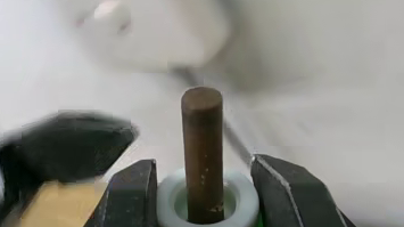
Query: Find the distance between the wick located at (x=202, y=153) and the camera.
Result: Close to 8.1 cm.
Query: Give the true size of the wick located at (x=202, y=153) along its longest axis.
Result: Estimated 2.6 cm.
